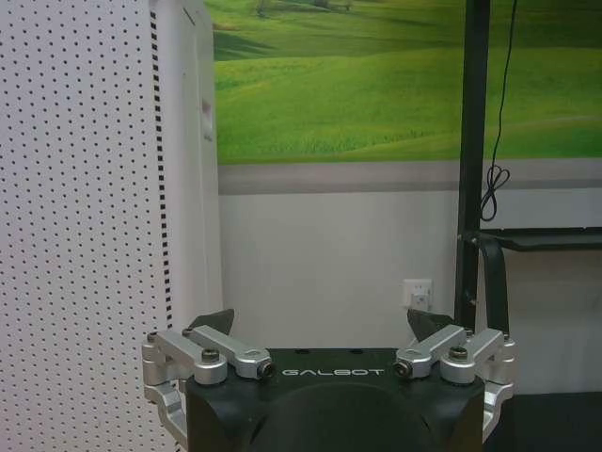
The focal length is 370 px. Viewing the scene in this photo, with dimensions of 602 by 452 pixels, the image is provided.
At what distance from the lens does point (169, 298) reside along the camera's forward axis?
0.570 m

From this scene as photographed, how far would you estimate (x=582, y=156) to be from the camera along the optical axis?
41.52 inches

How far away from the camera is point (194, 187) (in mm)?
616

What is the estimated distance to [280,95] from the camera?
3.385ft

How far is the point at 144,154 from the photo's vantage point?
0.534m

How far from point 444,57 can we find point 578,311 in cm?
85.1

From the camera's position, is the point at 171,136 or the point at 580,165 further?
the point at 580,165

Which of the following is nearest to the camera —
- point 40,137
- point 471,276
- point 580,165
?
point 40,137

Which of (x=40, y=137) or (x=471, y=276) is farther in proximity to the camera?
(x=471, y=276)

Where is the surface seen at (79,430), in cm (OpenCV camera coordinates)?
(-35.4, 31.5, 58.4)

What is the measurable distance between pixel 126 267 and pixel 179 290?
3.29 inches

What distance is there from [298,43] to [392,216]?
0.547 meters

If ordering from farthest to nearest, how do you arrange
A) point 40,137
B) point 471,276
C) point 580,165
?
1. point 580,165
2. point 471,276
3. point 40,137

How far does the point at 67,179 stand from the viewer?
536 mm

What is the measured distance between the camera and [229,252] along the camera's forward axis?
1.089 meters

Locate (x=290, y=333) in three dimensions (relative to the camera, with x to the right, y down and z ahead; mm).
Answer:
(-38, 308, 1126)

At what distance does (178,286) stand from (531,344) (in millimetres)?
1085

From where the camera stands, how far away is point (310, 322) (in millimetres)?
1121

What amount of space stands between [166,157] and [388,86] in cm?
71.6

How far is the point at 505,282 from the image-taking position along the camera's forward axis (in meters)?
0.823

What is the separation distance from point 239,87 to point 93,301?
70.5 cm

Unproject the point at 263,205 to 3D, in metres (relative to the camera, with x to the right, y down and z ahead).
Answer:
(-0.112, -0.076, 1.073)

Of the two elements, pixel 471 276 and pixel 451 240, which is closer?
pixel 471 276
